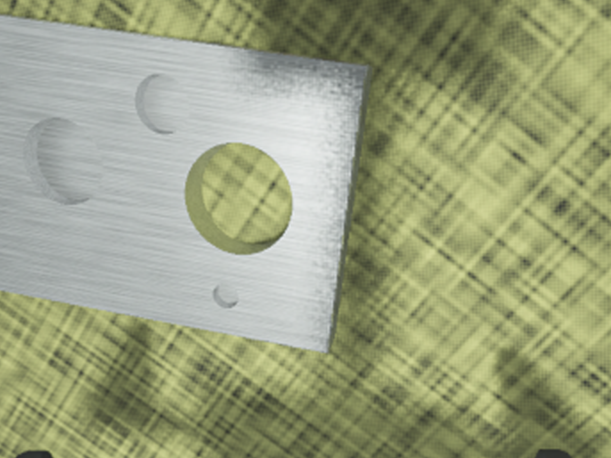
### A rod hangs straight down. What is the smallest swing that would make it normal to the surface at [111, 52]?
About 0 degrees.

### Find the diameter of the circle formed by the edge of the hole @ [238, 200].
About 3 cm.

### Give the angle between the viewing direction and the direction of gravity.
About 18 degrees.

